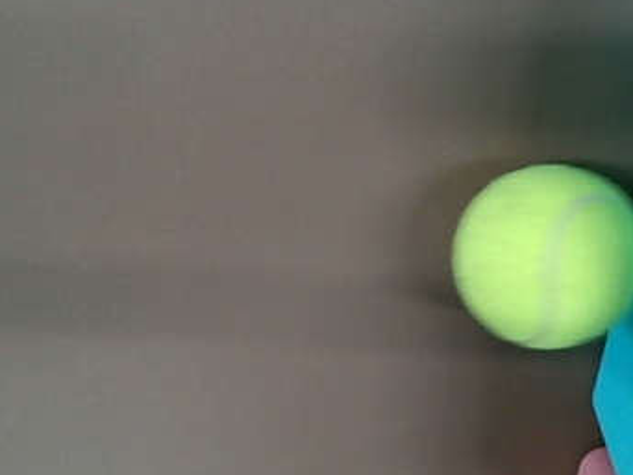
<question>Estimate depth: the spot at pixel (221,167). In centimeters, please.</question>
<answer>28</answer>
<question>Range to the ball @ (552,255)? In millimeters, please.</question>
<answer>238</answer>
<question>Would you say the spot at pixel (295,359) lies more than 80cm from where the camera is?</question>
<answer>No.</answer>
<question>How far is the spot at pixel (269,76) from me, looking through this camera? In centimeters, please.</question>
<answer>26</answer>
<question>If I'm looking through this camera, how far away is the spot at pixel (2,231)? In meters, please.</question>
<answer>0.29</answer>
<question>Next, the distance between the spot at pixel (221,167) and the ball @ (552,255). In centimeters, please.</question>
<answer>13</answer>
